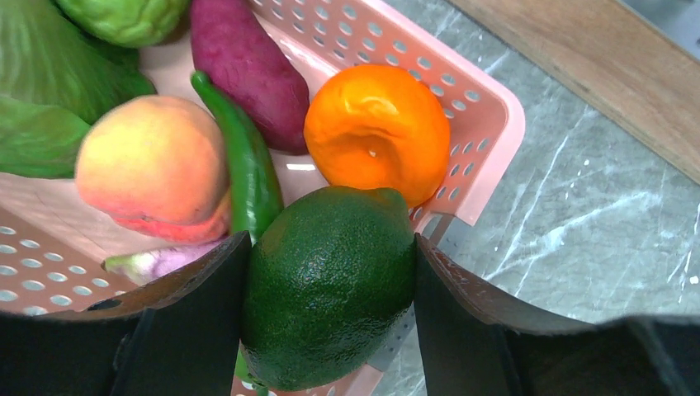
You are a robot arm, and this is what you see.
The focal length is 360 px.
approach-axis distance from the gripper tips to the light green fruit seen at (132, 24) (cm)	10.1
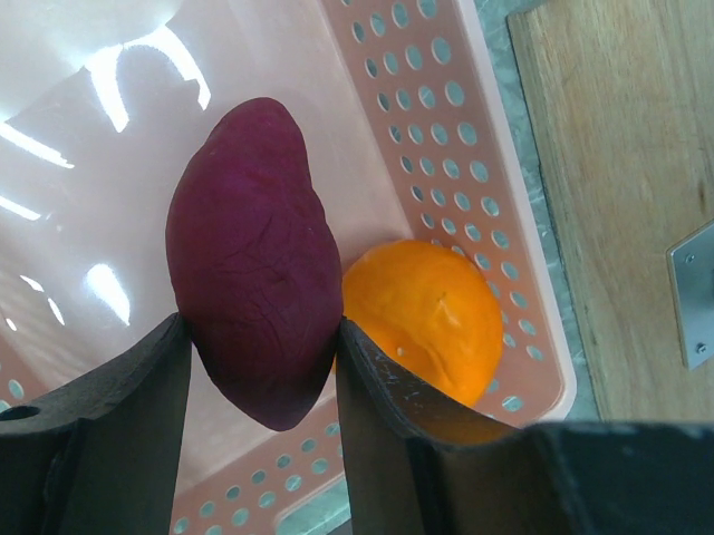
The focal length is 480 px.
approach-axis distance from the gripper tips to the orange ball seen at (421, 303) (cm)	2.7
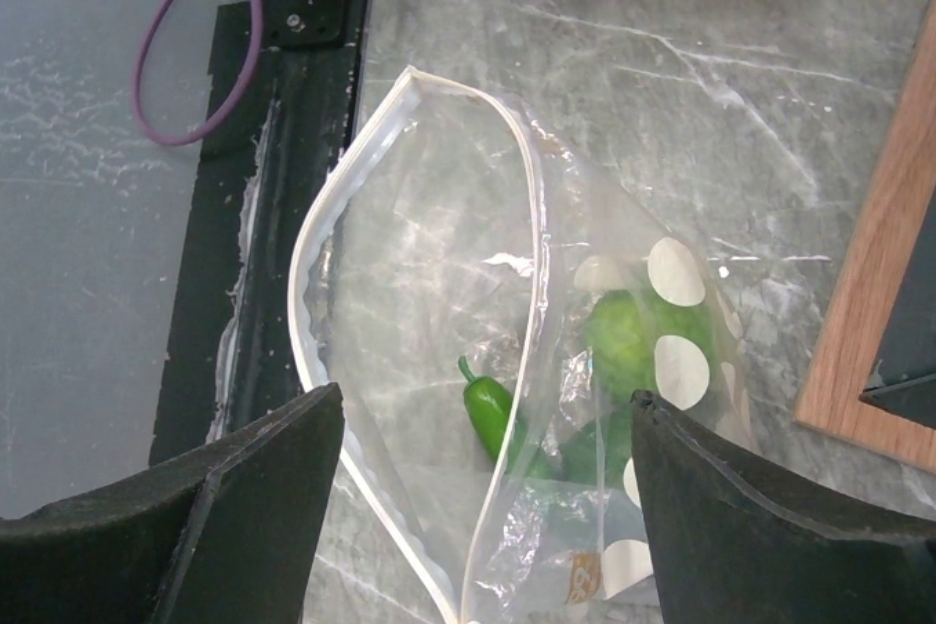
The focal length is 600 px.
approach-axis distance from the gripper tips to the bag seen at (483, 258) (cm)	21.3
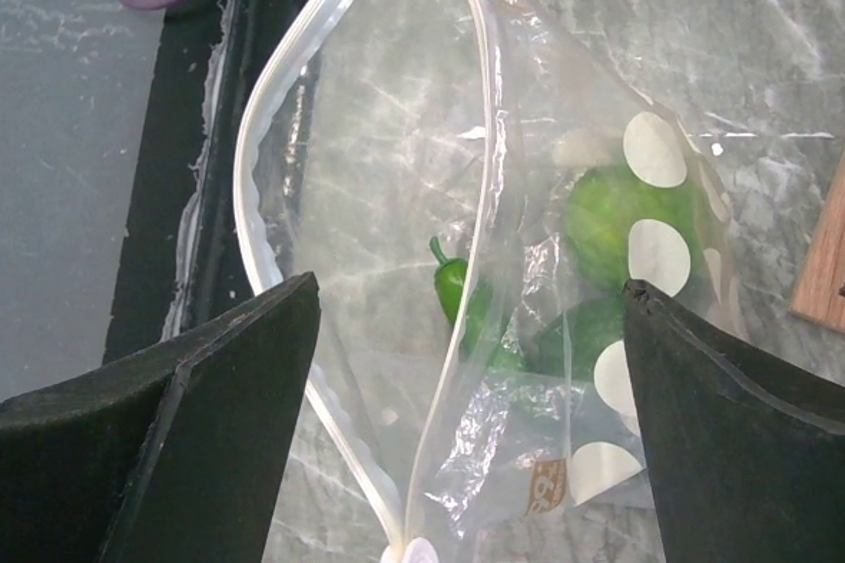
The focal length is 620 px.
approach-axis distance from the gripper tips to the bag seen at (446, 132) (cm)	21.1
